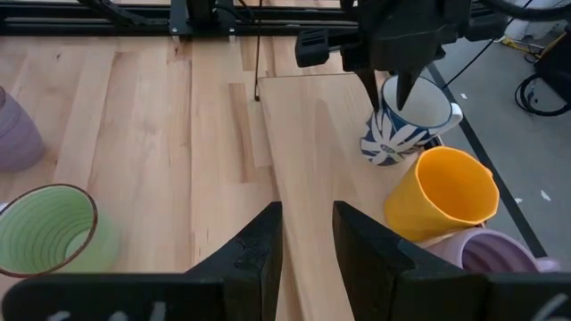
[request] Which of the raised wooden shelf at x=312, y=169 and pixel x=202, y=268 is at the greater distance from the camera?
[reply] The raised wooden shelf at x=312, y=169
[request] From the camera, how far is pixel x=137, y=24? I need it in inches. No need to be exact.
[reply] ~21 in
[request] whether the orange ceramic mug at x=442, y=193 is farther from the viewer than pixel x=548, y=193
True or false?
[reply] False
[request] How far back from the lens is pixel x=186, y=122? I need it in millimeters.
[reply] ~467 mm
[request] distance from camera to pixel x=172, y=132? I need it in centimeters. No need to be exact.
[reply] ~46 cm
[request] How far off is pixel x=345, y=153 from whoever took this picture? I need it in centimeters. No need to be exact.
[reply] ~42 cm
